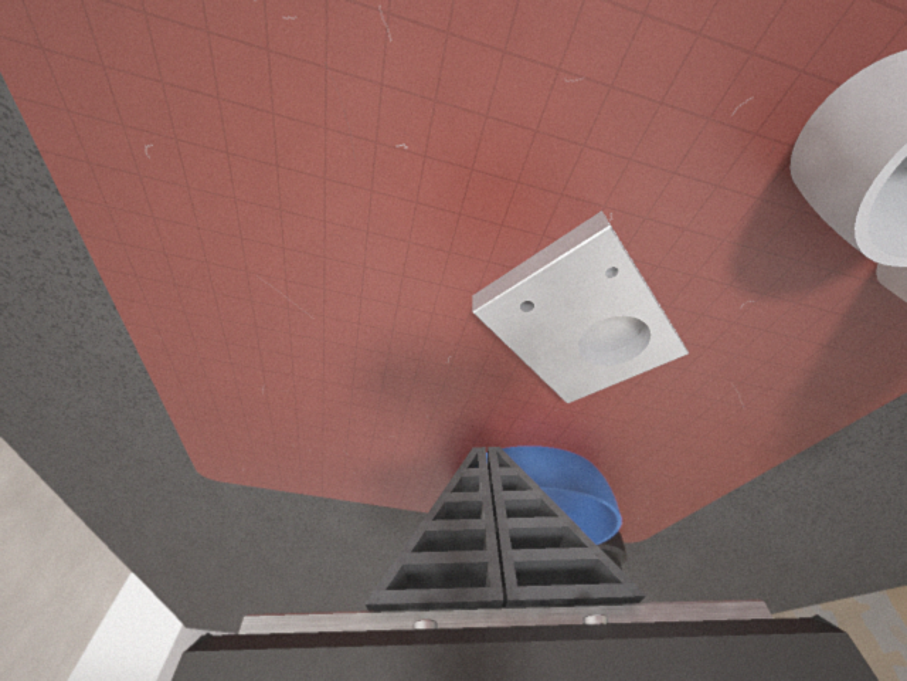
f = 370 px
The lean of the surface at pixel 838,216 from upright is 4°.
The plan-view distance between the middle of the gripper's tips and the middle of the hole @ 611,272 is 6 cm.
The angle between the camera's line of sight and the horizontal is 47°.
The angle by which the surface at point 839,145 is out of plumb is 7°.
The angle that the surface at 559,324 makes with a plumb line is 90°.
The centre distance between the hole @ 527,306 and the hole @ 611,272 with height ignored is 3 cm.
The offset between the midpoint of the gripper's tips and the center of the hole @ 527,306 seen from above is 2 cm.
